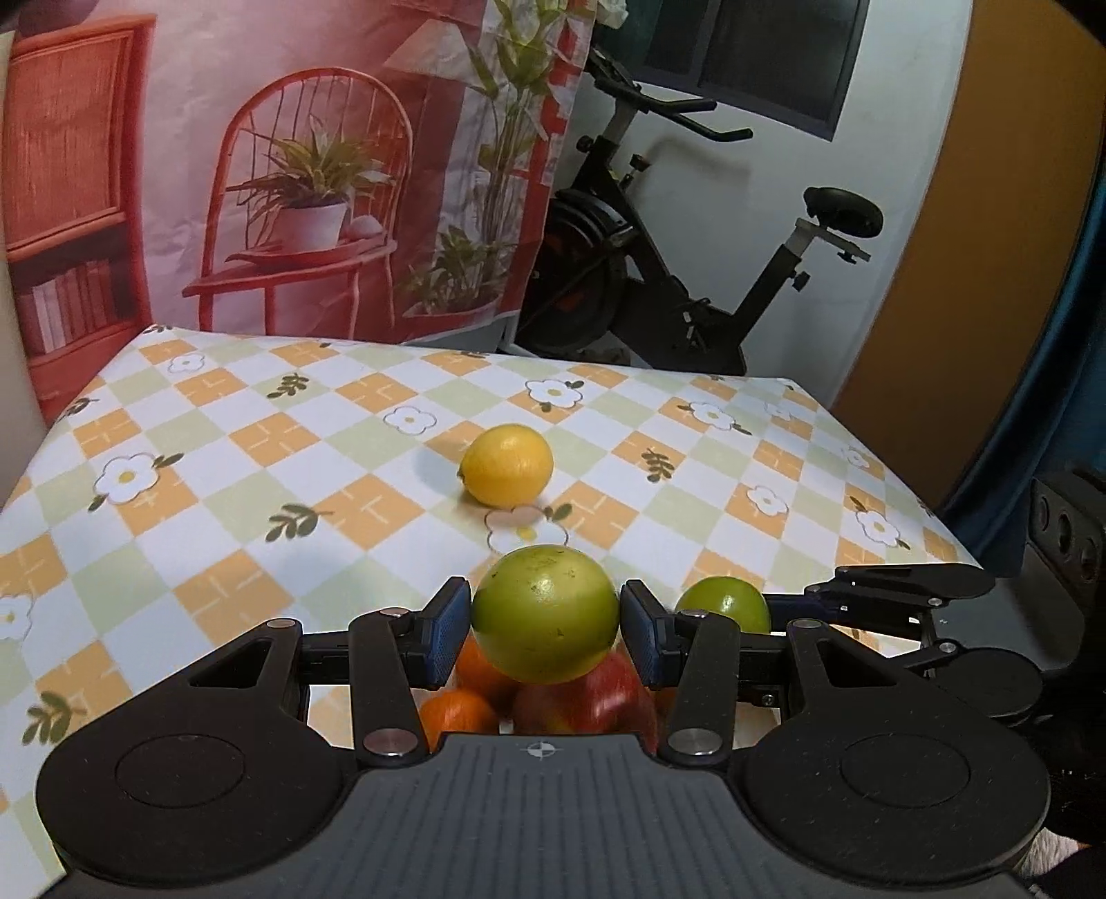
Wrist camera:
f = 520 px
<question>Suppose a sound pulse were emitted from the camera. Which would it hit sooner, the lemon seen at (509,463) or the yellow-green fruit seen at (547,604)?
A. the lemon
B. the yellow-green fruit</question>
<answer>B.</answer>
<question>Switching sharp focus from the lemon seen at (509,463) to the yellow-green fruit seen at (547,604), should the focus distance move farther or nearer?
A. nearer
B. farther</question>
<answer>A.</answer>
